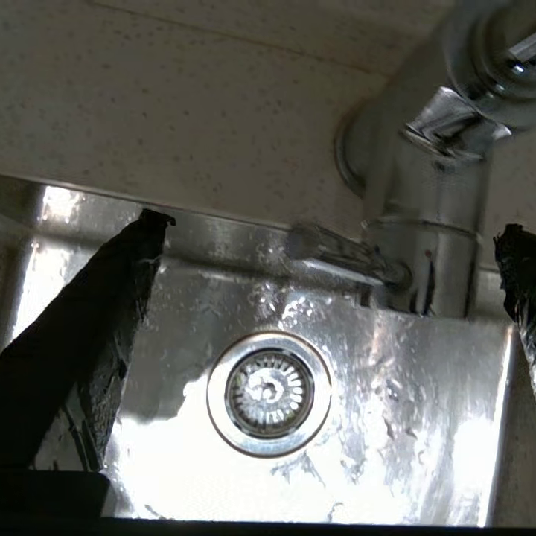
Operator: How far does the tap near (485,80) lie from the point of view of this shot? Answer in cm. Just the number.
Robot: 14
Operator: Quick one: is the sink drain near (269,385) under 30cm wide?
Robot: Yes
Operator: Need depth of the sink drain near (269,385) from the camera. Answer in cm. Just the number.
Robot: 45
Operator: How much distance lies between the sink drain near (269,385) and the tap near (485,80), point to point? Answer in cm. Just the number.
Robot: 35
